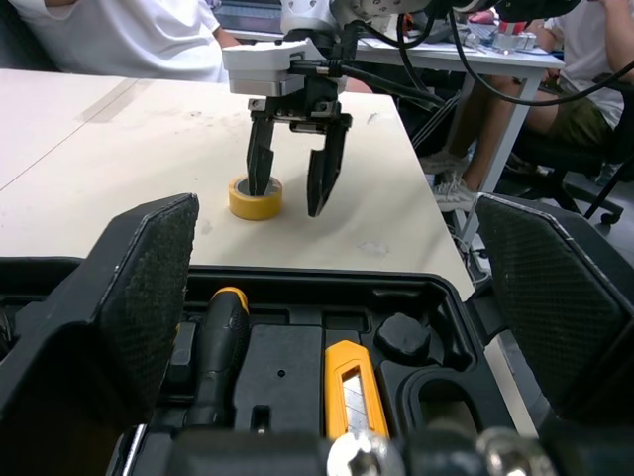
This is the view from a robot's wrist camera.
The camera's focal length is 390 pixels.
Where along the depth axis is pixel (270, 106), counting from the camera in inches? A rough figure will do. Answer in JSON.
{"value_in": 12}
Depth check: is pixel (330, 118) in front of pixel (186, 208) from the camera's point of view? Answer in JSON.
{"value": false}
For this image, determine the depth of the yellow tape roll @ (256, 201). In inches, please. A rough figure will do. Answer in JSON.
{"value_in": 13}
Is pixel (285, 198) at less than 20 inches from the camera? Answer in JSON.
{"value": true}
Estimate depth: pixel (432, 357). In inches, please. A rough figure will do. Answer in JSON.
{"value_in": 8}
How far apart, point to point, are the yellow tape roll @ (256, 201) and pixel (186, 208) in inches? A rough figure will do. Answer in JSON.
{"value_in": 10}
Can you measure pixel (89, 62) to pixel (330, 118) in inches? A rough figure will do. Answer in JSON.
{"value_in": 30}
how far between pixel (285, 198) and pixel (432, 357)
In inches, please. A rough figure will do. Answer in JSON.
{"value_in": 9}
